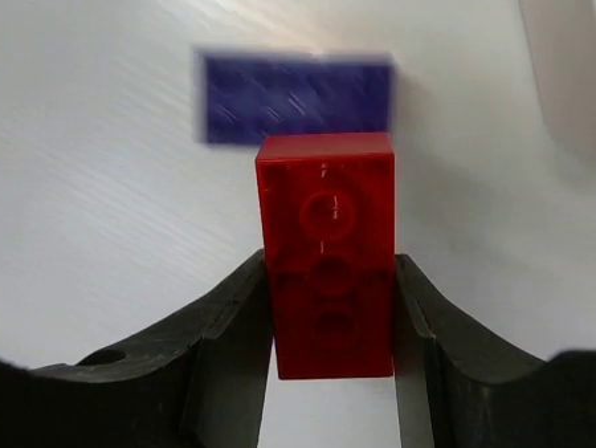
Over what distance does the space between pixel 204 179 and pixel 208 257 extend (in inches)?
1.38

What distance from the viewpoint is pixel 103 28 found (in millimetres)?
214

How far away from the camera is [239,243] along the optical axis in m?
0.233

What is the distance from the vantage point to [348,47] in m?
0.205

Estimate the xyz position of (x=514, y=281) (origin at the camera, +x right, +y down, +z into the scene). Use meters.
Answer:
(0.096, 0.026, 0.223)

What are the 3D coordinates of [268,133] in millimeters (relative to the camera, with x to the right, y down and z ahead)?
(-9, -29, 169)

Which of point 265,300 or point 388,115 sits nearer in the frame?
point 265,300

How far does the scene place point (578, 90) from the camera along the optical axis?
14.2 centimetres

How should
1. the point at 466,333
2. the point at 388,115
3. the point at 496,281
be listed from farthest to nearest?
the point at 496,281 → the point at 388,115 → the point at 466,333

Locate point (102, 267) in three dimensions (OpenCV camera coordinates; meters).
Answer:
(-0.087, 0.019, 0.243)

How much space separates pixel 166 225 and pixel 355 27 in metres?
0.117

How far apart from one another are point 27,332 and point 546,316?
9.40 inches

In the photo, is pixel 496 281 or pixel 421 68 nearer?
pixel 421 68

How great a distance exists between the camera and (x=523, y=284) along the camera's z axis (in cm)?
22.3

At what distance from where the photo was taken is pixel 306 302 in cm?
12.9

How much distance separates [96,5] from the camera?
0.212 metres

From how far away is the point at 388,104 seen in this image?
0.163 m

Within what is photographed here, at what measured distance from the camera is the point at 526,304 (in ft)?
0.738

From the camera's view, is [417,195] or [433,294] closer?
[433,294]

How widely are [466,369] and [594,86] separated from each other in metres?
0.097

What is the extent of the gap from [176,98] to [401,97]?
0.304 feet

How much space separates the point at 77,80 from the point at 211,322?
16.5 cm

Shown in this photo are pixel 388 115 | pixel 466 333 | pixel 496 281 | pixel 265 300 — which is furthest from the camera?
pixel 496 281
